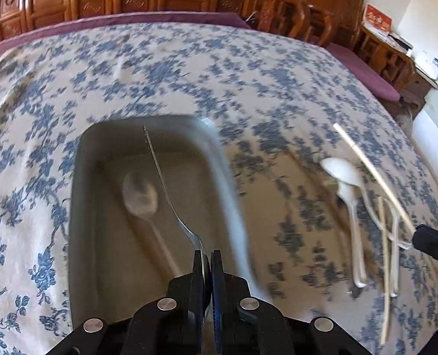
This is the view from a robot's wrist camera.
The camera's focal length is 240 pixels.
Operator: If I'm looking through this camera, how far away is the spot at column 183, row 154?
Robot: 0.250 m
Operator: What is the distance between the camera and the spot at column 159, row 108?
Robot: 0.298 m
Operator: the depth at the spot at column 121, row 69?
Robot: 0.347 m
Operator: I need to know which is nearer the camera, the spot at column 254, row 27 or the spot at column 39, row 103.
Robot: the spot at column 39, row 103
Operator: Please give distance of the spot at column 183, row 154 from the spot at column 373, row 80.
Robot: 1.137 m
